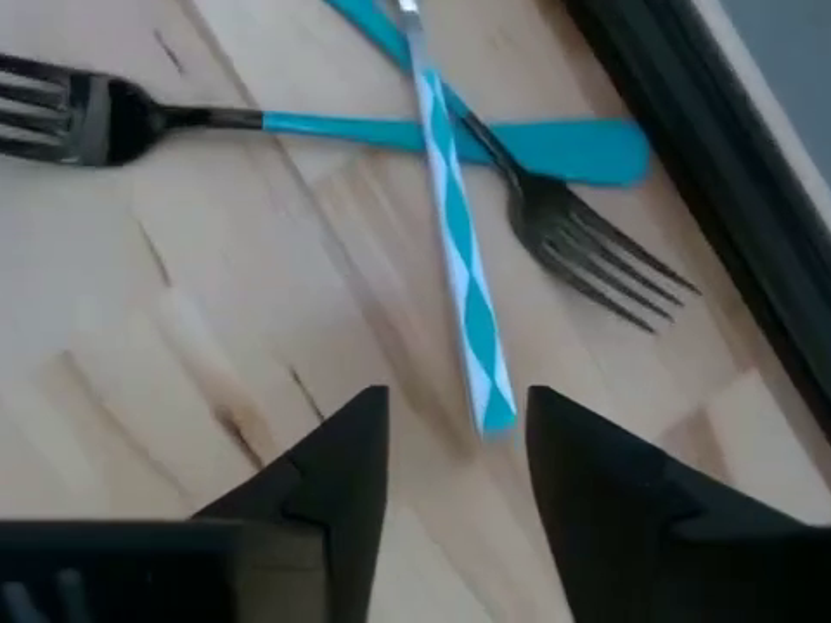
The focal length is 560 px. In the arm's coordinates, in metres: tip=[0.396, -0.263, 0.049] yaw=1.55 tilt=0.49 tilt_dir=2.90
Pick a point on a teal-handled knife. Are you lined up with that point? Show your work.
Teal-handled knife: at (478, 331)
Where the gripper would land: (426, 400)
Gap right in the image ≈ 0.012 m
Gap up in the image ≈ 0.018 m
Image right, in the arm's axes = (cos(yaw), sin(yaw)) = (cos(1.55), sin(1.55)) = (0.021, 1.000)
Image up, in the arm's axes = (-sin(yaw), cos(yaw)) = (-1.000, 0.021)
Move = gap right × image right + gap up × image up = 0.012 × (0.021, 1.000) + 0.018 × (-1.000, 0.021) = (-0.018, 0.012) m
Target = tip + move = (0.396, -0.263) + (-0.018, 0.012) = (0.378, -0.251) m
Length of the move = √((-0.018)² + 0.012²) = 0.022 m
Lined up (within 0.02 m)? 0.022 ≥ 0.02, so no
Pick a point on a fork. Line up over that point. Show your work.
Fork: at (94, 122)
Where the gripper would land: (426, 400)
Gap right in the image ≈ -0.091 m
Gap up in the image ≈ 0.073 m
Image right, in the arm's axes = (cos(yaw), sin(yaw)) = (cos(1.55), sin(1.55)) = (0.021, 1.000)
Image up, in the arm's axes = (-sin(yaw), cos(yaw)) = (-1.000, 0.021)
Move = gap right × image right + gap up × image up = -0.091 × (0.021, 1.000) + 0.073 × (-1.000, 0.021) = (-0.075, -0.089) m
Target = tip + move = (0.396, -0.263) + (-0.075, -0.089) = (0.321, -0.352) m
Length of the move = √((-0.075)² + (-0.089)²) = 0.116 m
Lined up to begin with (within 0.02 m)? 0.116 ≥ 0.02, so no
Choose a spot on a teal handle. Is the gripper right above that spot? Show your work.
Teal handle: at (579, 149)
Where the gripper would land: (426, 400)
Gap right in the image ≈ 0.043 m
Gap up in the image ≈ 0.073 m
Image right, in the arm's axes = (cos(yaw), sin(yaw)) = (cos(1.55), sin(1.55)) = (0.021, 1.000)
Image up, in the arm's axes = (-sin(yaw), cos(yaw)) = (-1.000, 0.021)
Move = gap right × image right + gap up × image up = 0.043 × (0.021, 1.000) + 0.073 × (-1.000, 0.021) = (-0.072, 0.045) m
Target = tip + move = (0.396, -0.263) + (-0.072, 0.045) = (0.324, -0.218) m
Length of the move = √((-0.072)² + 0.045²) = 0.085 m
Lined up (within 0.02 m)? 0.085 ≥ 0.02, so no
